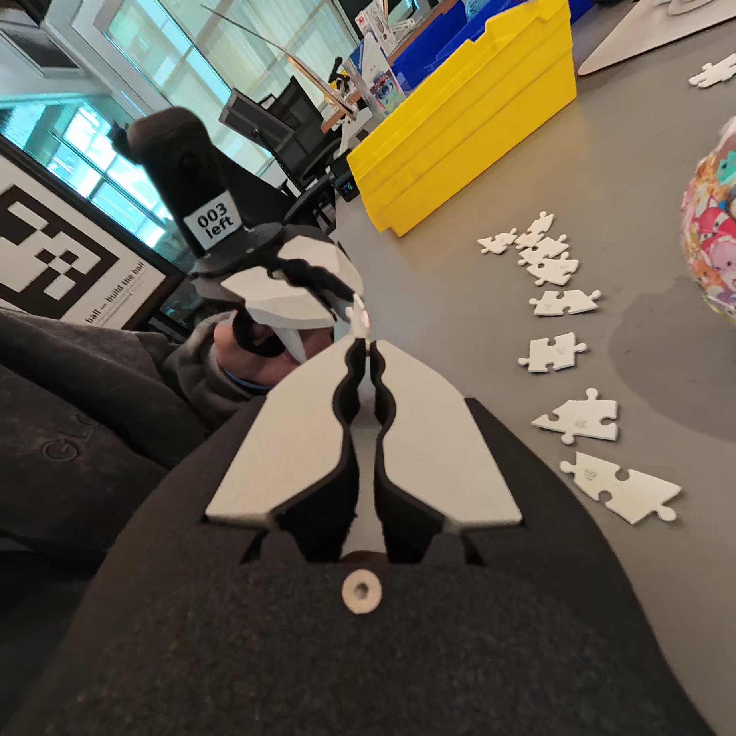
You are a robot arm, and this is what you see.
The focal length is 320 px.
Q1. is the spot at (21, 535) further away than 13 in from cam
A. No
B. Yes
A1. A

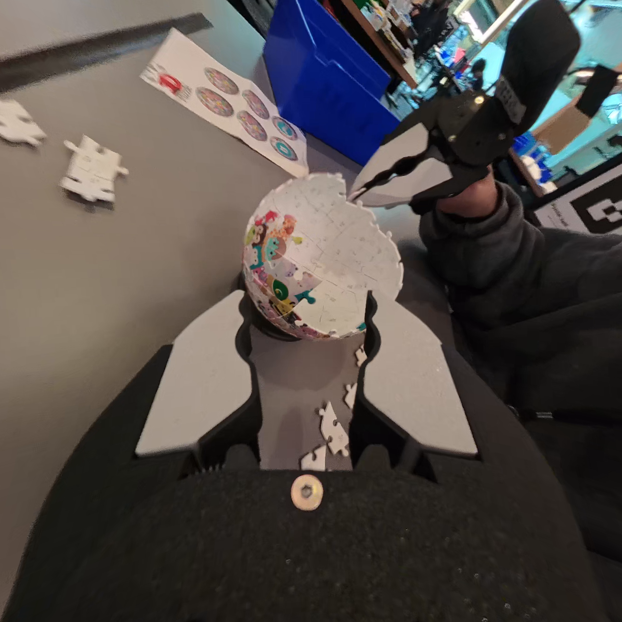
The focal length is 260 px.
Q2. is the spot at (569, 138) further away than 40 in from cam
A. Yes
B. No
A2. A

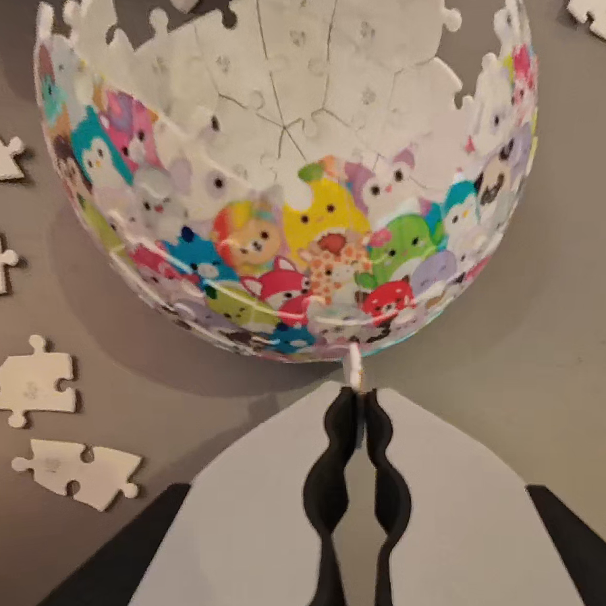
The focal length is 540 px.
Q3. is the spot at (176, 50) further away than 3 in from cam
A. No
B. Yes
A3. B

